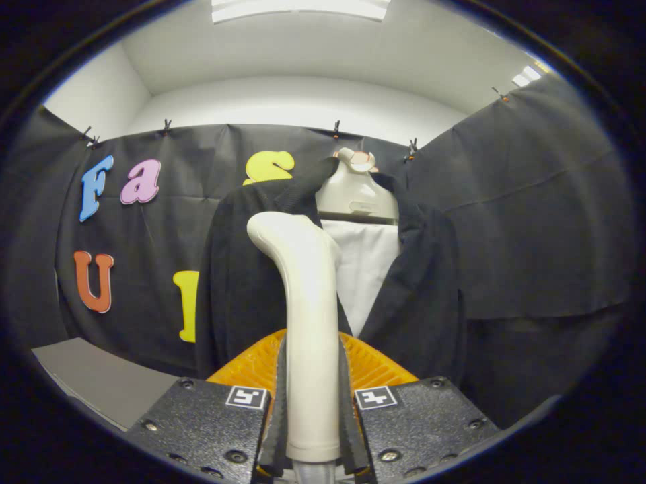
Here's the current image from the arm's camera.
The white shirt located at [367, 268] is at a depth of 10.6in.
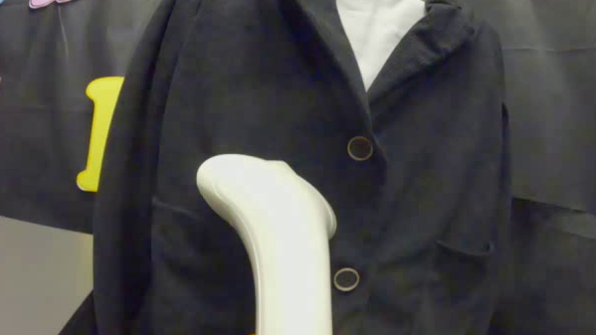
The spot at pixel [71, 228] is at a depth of 24.6in.
